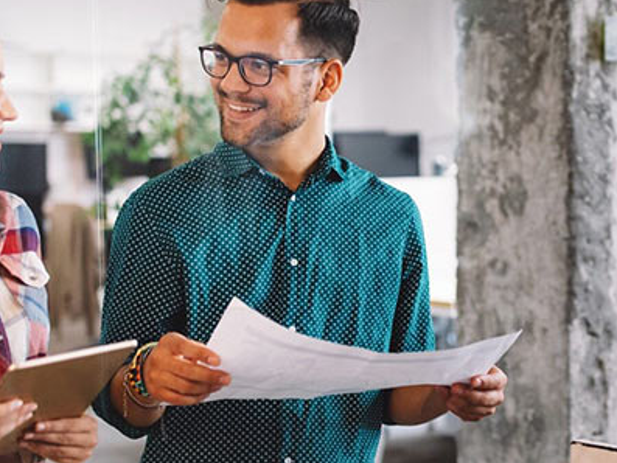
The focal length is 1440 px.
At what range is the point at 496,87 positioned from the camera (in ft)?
11.2

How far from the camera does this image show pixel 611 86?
132 inches

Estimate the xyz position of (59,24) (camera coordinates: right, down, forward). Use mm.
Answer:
(-320, -270, 1943)

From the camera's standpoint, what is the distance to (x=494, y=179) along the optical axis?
341cm

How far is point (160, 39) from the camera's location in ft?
6.96

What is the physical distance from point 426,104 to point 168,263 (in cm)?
176

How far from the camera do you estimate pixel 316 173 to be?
5.94 ft

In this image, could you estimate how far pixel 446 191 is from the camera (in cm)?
338

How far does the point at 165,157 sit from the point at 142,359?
64cm

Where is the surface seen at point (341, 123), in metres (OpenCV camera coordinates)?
(0.06, -0.20, 2.62)

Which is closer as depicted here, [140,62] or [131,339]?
[131,339]

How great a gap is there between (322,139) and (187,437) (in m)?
0.41

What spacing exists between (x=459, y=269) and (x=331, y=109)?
136cm

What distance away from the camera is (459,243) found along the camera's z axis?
3.45 metres

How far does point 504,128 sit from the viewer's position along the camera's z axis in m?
3.39

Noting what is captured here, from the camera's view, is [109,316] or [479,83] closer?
[109,316]

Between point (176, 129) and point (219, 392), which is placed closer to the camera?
point (219, 392)

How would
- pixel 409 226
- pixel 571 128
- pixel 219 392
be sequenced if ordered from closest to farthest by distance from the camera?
pixel 219 392 < pixel 409 226 < pixel 571 128

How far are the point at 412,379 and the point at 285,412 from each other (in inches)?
10.3

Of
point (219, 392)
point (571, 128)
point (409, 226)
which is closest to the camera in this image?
point (219, 392)

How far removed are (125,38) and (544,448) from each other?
172 cm

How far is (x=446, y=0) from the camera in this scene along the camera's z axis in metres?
3.35

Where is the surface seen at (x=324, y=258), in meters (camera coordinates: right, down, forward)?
(0.02, 0.03, 1.80)
